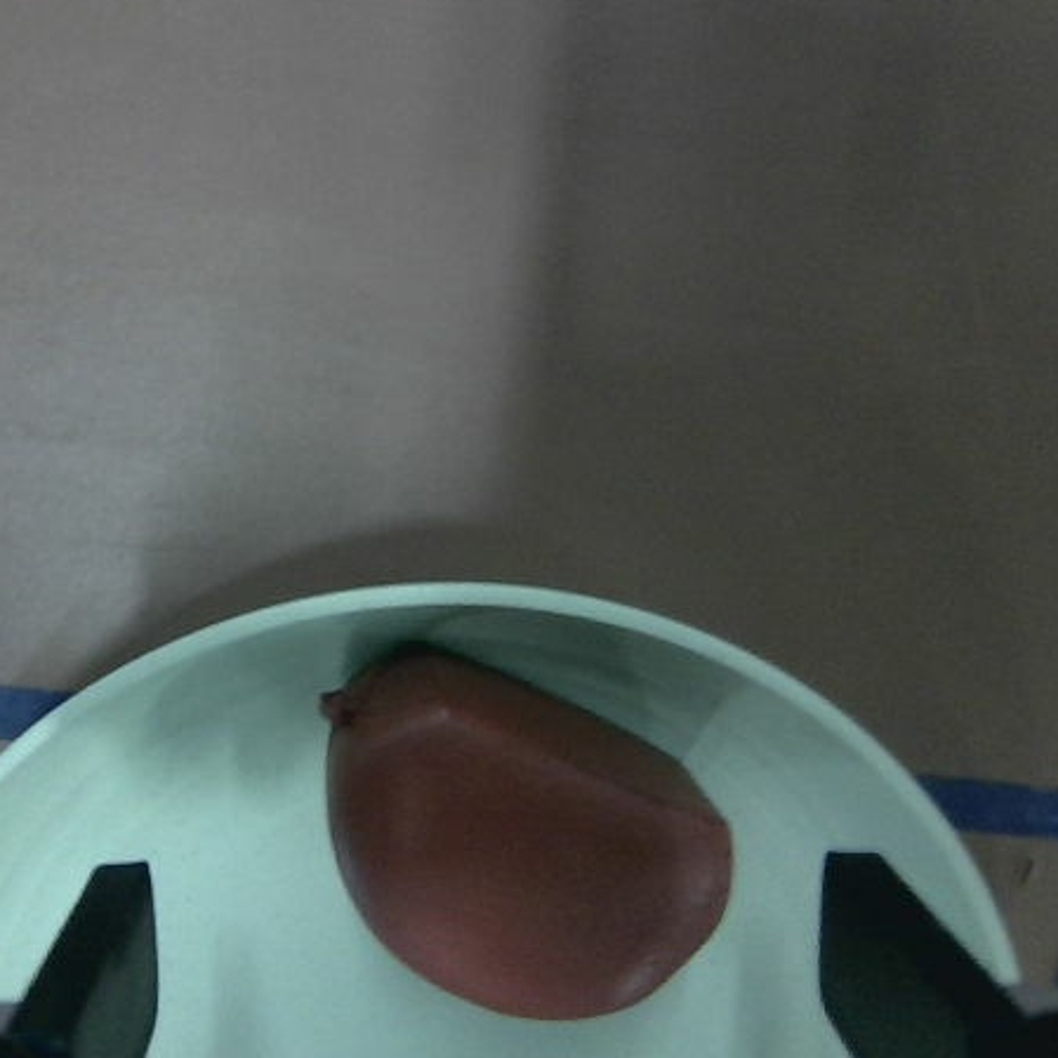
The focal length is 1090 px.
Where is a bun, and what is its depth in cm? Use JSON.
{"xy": [529, 868], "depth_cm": 15.3}
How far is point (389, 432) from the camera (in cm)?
18.4
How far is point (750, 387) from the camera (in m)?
0.185
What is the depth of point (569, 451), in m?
0.186
